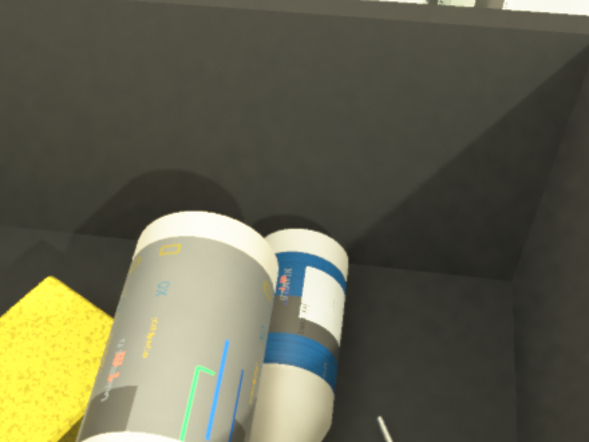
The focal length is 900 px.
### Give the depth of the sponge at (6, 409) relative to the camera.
41.0 cm

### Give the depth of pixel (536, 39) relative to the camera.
39.0 cm

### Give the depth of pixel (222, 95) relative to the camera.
43.2 cm

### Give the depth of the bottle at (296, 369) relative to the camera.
41.3 cm

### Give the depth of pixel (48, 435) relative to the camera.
40.2 cm

